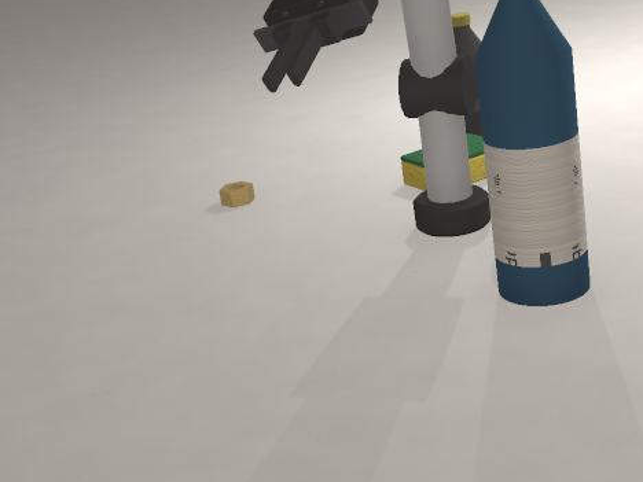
Looking through the camera, the nut at (237,194) is about 1.55 m away.
The distance from the bottle at (532,148) to point (403,146) is 0.61 m.
The picture puts point (502,162) at a depth of 1.11 m.
The direct distance between the nut at (237,194) and point (487,205) works out to 0.35 m.
In the depth comparison of point (305,19) and point (423,282), the closer one is point (305,19).
Along the camera's viewing axis, the bottle at (532,148) is 1.09 m out.
Looking through the camera, point (401,122) is about 1.81 m away.
By my estimate, point (403,146) is 1.70 m from the camera.
